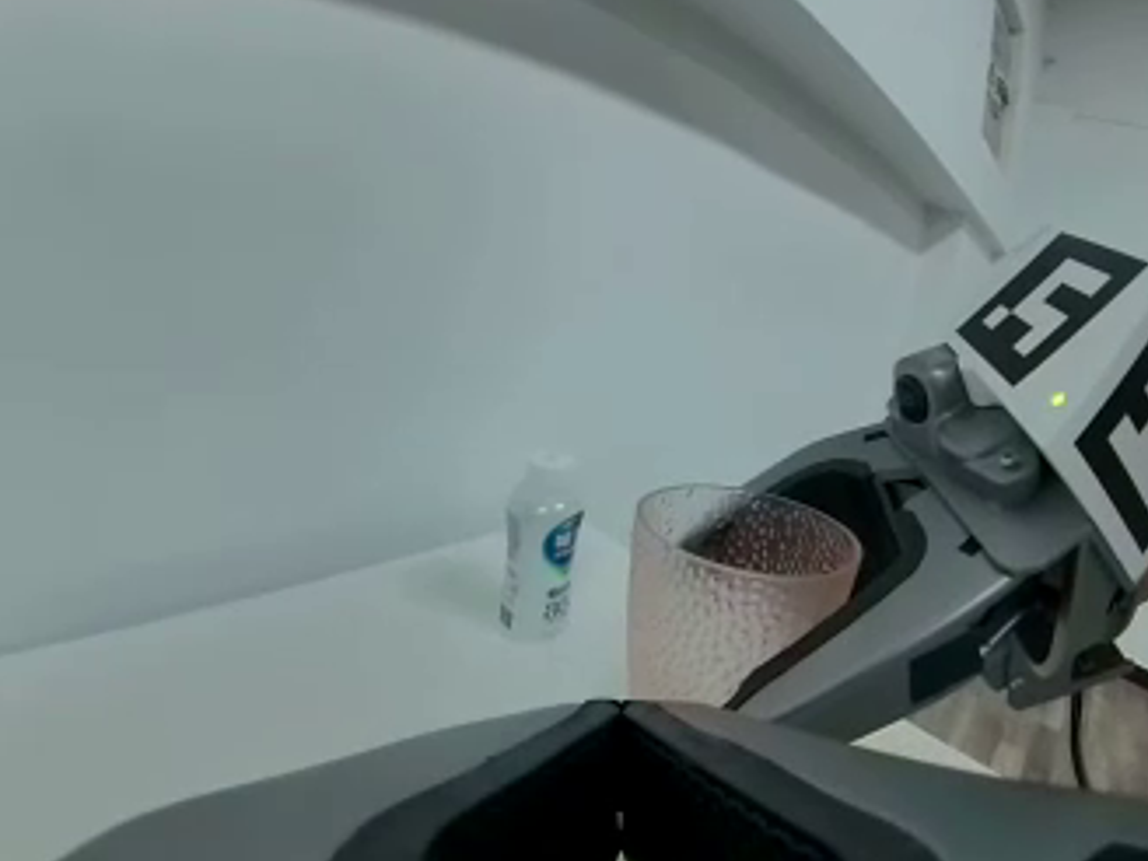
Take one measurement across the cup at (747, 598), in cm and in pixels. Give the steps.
True span ≈ 6.3 cm
Endpoints: (633, 590), (839, 605)
Span in the image = sqrt((839 - 633)^2 + (605 - 590)^2) = 207 px
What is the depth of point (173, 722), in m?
0.30
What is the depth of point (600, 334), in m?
0.70
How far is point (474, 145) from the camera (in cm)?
49.4
